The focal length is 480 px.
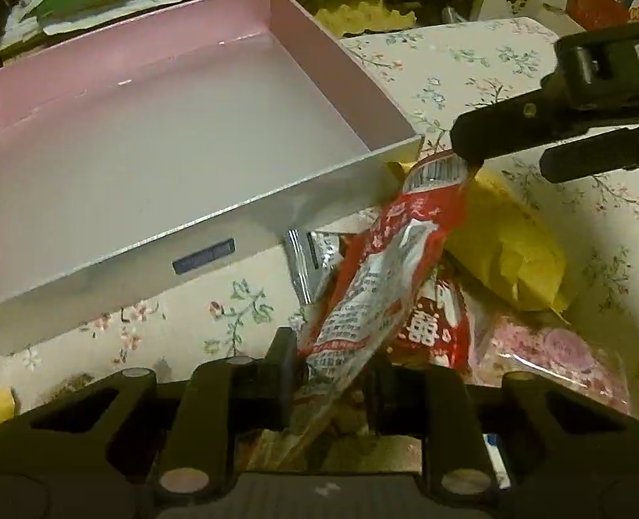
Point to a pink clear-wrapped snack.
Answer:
(565, 358)

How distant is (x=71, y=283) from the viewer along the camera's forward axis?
0.19m

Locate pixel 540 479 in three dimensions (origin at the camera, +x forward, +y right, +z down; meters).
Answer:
(0.058, 0.031, 0.032)

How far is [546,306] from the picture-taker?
0.665 ft

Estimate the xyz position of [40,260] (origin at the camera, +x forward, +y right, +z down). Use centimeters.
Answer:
(24.0, -16.0, 0.3)

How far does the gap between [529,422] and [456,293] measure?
0.14 meters

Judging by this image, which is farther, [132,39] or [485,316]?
[132,39]

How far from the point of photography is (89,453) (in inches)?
2.50

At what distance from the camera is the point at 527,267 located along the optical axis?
203 millimetres

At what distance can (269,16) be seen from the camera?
347mm

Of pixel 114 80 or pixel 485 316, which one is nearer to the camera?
pixel 485 316

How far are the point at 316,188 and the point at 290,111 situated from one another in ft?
0.34

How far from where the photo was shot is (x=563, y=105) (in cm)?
12.1

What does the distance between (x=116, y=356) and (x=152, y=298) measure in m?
0.04

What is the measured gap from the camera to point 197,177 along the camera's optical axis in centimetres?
27.7

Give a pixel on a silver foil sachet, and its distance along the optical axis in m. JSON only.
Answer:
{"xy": [306, 256], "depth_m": 0.238}

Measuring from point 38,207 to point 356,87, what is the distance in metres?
0.21

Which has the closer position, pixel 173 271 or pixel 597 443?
pixel 597 443

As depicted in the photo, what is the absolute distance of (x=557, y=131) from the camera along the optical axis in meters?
0.13

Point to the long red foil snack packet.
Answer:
(380,269)
